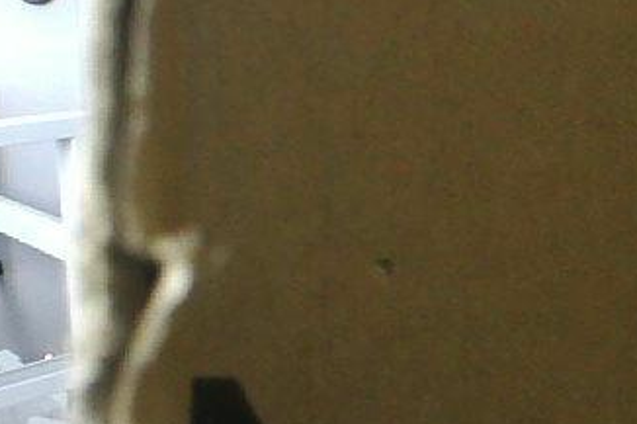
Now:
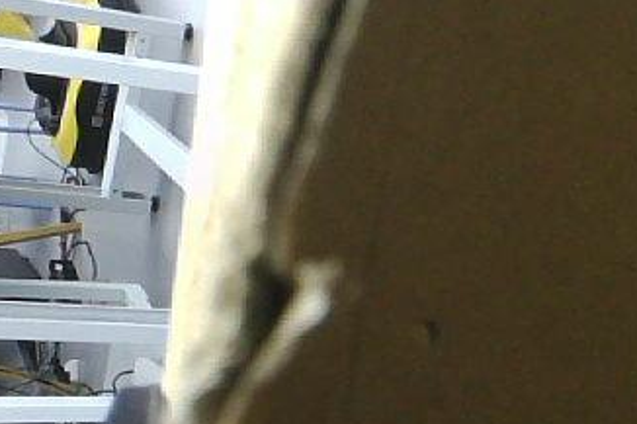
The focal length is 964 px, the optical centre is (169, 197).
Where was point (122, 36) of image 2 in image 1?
out of view
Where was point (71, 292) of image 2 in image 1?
out of view
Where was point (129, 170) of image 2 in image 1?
out of view
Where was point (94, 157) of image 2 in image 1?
out of view
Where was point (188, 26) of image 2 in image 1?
out of view
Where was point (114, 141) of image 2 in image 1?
out of view
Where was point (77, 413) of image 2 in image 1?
out of view
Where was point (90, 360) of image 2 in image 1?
out of view
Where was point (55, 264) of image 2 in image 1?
out of view
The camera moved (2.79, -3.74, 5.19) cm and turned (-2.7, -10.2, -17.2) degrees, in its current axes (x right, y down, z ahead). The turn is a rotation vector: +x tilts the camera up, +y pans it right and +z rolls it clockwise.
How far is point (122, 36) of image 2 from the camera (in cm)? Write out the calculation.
In image 1: out of view, so can't triangulate
Depth ≈ 304.2 cm
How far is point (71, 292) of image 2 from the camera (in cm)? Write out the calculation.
In image 1: out of view, so can't triangulate
Depth ≈ 285.2 cm
